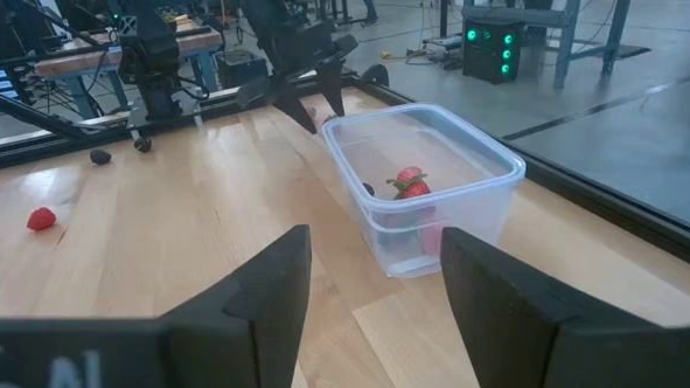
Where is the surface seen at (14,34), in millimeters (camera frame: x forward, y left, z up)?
(1755, 1560, 752)

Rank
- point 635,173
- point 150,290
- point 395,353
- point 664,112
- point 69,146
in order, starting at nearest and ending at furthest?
point 395,353 < point 150,290 < point 69,146 < point 635,173 < point 664,112

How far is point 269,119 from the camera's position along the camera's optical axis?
2.162ft

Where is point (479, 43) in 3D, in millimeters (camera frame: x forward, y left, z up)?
(3453, -1222, 1367)

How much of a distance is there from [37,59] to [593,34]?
428.1 centimetres

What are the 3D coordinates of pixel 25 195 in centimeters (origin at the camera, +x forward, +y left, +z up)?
(50.5, 43.3, -0.2)

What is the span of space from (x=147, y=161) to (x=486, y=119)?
2.679 m

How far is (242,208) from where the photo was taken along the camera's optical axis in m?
0.420

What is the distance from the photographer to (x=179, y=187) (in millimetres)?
477

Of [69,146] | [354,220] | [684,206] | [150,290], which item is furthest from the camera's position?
[684,206]

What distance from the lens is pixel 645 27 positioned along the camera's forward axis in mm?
4432

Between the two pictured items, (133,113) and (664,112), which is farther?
(664,112)

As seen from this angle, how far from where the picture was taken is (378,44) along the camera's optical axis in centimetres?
453.7

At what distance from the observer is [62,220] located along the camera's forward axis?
438 millimetres

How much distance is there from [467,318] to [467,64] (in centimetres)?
390.7

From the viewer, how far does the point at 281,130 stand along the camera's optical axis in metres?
0.613

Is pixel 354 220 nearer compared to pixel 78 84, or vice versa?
pixel 354 220

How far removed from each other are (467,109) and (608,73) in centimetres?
149.5

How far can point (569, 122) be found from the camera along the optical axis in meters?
2.646

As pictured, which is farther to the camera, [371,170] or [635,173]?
[635,173]

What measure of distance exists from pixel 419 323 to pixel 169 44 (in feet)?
1.939

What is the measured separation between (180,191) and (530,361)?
47.1cm

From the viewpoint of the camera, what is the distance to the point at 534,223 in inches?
14.00
